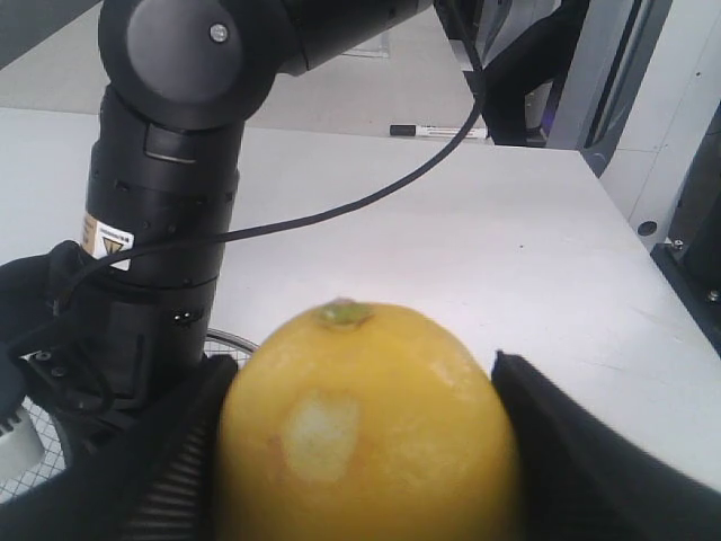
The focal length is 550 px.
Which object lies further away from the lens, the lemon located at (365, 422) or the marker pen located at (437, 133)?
The marker pen.
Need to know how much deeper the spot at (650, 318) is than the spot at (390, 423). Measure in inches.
15 in.
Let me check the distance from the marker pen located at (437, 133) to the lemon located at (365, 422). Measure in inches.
28 in.
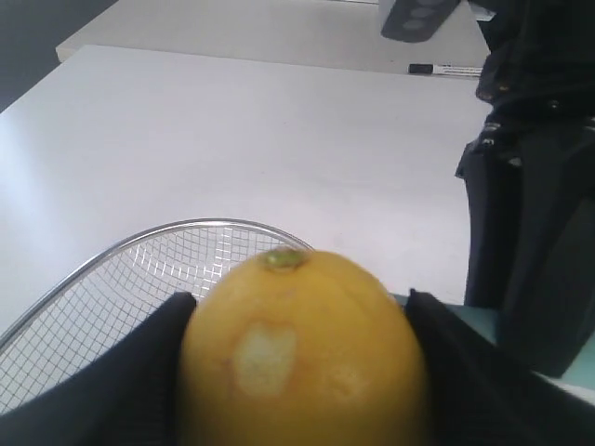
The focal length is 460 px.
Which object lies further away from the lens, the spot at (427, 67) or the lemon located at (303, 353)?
The spot at (427, 67).
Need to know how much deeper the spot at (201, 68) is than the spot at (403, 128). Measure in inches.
5 in.
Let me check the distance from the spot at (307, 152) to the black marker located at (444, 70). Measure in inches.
12 in.
